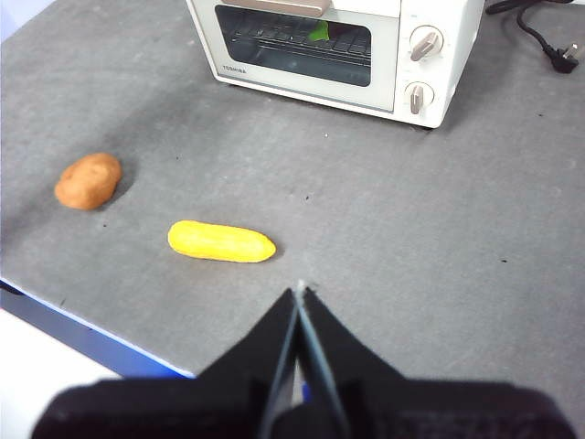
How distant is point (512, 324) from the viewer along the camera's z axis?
0.433m

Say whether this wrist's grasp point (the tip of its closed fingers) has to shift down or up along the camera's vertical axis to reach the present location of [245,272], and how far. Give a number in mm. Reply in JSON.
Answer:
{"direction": "down", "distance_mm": 40}

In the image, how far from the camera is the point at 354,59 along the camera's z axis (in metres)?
0.533

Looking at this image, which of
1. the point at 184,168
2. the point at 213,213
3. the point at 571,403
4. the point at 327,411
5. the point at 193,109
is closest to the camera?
the point at 327,411

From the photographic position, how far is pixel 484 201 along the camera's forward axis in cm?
51.8

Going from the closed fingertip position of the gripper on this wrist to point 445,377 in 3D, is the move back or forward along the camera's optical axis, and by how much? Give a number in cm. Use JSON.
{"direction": "forward", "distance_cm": 28.1}

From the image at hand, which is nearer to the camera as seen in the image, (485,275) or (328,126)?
(485,275)

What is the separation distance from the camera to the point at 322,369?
85mm

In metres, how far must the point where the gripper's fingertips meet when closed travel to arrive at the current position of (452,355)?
0.349

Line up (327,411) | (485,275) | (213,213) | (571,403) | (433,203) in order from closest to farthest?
(327,411)
(571,403)
(485,275)
(433,203)
(213,213)

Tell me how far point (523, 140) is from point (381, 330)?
1.094 ft

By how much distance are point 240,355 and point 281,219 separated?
456mm

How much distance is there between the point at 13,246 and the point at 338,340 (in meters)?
0.622

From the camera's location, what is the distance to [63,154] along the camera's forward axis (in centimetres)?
65.8

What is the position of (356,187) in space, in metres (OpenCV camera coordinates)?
(0.076, -0.042, 0.555)

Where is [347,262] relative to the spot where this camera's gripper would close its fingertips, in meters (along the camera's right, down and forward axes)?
(0.058, 0.028, 0.362)

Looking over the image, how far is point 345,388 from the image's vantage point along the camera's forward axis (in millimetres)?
70

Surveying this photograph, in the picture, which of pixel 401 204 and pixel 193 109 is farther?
pixel 193 109

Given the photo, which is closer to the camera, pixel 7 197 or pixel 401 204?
pixel 401 204

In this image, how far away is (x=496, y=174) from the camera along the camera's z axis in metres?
0.539

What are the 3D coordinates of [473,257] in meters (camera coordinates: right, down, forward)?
(0.202, 0.046, 0.480)

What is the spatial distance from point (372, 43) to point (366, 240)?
23.8 cm

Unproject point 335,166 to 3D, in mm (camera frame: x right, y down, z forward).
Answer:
(51, -72, 578)

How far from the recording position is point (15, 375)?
1.539 ft

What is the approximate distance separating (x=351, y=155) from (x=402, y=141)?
7.6 cm

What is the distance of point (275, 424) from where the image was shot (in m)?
0.091

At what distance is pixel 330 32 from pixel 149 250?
362mm
